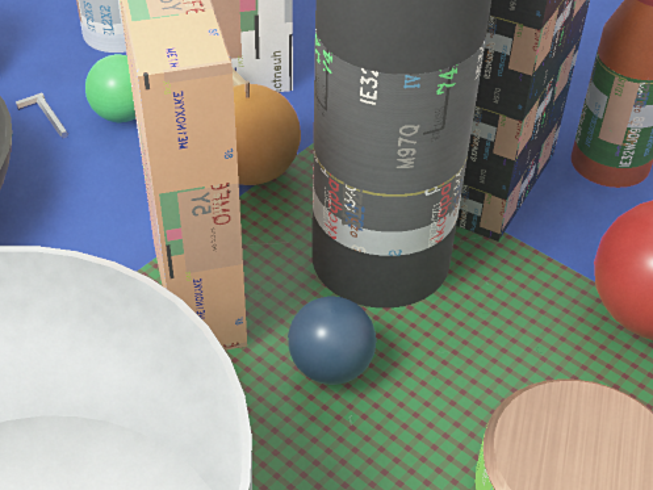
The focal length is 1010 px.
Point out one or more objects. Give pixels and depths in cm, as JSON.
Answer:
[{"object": "box", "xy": [187, 137], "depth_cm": 41.1}, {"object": "ball", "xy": [331, 340], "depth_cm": 47.2}, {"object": "can", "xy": [581, 474], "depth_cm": 42.9}]

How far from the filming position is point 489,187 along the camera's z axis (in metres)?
0.550

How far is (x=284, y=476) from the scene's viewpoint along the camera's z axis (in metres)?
0.464

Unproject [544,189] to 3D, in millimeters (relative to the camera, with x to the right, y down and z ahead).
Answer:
(127, -32, 606)

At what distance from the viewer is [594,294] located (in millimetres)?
547

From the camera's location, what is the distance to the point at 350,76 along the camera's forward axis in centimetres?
43.9

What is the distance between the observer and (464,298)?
0.543 metres

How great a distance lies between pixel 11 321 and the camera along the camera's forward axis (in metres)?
0.430

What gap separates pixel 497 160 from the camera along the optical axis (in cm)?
53.6

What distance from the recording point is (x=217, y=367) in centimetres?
37.3
